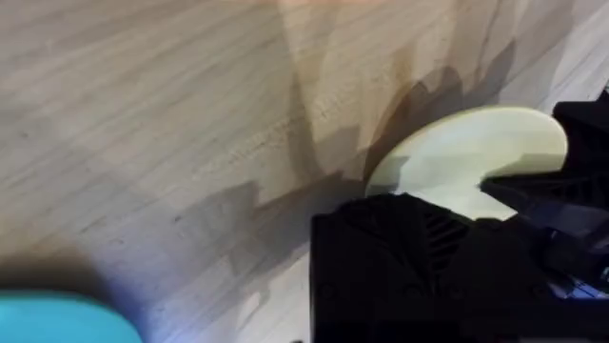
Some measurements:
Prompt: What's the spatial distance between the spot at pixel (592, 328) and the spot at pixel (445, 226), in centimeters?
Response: ~6.6cm

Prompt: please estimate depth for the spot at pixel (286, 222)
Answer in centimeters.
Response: ~16.3cm

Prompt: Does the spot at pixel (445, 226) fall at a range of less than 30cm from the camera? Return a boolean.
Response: true

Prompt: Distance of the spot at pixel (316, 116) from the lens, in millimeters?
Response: ~140mm

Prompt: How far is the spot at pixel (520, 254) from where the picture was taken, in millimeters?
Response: ~142mm

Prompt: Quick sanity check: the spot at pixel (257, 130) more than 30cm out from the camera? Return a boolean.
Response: false

